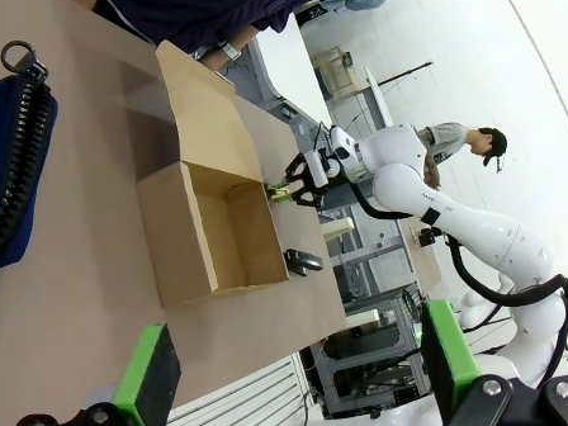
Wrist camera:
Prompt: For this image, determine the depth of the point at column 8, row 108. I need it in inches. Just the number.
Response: 15.3

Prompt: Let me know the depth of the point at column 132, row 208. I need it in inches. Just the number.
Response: 24.2

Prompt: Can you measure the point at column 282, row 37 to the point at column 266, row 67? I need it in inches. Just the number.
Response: 13.0

